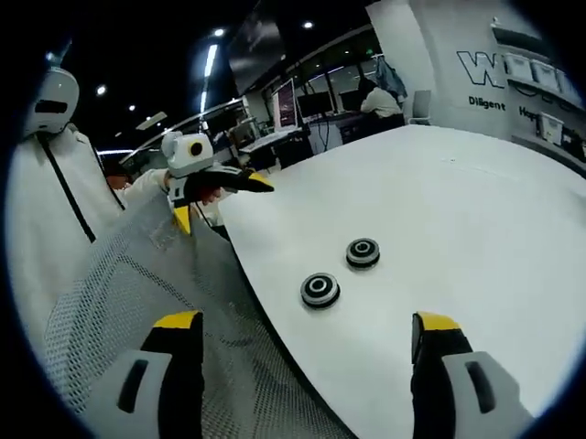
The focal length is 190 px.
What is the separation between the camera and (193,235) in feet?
0.943

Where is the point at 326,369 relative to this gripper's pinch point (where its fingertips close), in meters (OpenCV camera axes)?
(0.019, 0.066, 0.012)

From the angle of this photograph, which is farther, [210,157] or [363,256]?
[210,157]

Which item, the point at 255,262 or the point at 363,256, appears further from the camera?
the point at 255,262

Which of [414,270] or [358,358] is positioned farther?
[414,270]

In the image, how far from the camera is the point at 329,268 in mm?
242

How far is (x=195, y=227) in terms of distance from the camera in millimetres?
309

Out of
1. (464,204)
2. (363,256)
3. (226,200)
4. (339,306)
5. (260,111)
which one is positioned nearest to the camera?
(339,306)

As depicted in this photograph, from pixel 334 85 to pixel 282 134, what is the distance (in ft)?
12.000

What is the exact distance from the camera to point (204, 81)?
2.964 meters

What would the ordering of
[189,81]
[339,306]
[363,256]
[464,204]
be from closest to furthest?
[339,306] → [363,256] → [464,204] → [189,81]

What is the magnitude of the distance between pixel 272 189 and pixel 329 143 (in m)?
2.102

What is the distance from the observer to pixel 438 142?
1.716 feet

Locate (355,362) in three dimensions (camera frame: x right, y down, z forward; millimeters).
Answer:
(48, 120, 134)

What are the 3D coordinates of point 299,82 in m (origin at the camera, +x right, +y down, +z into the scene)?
(-0.015, -3.364, 3.691)

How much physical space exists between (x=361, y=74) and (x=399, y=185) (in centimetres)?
372.4

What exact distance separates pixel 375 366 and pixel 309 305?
0.096 m

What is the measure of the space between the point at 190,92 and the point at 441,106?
15.389 ft

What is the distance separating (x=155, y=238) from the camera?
0.199 metres

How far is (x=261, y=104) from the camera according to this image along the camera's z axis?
14.741 feet

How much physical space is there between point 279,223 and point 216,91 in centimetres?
495.0

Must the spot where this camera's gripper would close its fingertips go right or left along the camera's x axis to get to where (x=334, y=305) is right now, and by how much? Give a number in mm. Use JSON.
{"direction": "right", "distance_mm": 33}

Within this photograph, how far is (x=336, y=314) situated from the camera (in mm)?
184

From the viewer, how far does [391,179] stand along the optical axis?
38.5cm

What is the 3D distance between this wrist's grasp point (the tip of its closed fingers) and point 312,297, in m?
0.070

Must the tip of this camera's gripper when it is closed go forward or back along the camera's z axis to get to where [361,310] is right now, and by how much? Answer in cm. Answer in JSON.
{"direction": "forward", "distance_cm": 5.3}

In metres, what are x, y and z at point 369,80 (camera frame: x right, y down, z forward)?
(0.822, -1.725, 1.742)
